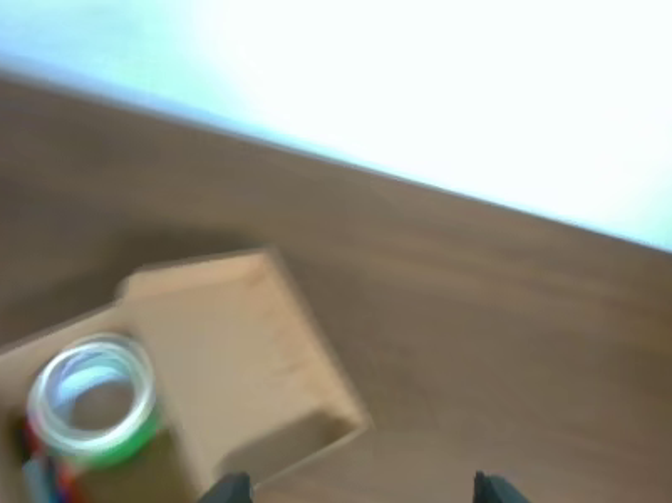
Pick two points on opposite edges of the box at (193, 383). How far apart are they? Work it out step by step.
Physical span ≈ 29.4 cm
Edge pixels: (0, 494), (309, 318)
Apparent span = √((309 - 0)² + (494 - 318)²) = 356 px
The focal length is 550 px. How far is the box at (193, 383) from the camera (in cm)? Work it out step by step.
Depth = focal length × physical span / apparent span = 550 × 29.4 / 356 = 45.4 cm
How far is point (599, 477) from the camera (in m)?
0.57
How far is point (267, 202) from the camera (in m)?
0.66
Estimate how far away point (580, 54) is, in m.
0.48
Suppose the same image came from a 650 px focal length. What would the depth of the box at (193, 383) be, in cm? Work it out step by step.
Depth = focal length × physical span / apparent span = 650 × 29.4 / 356 = 53.7 cm
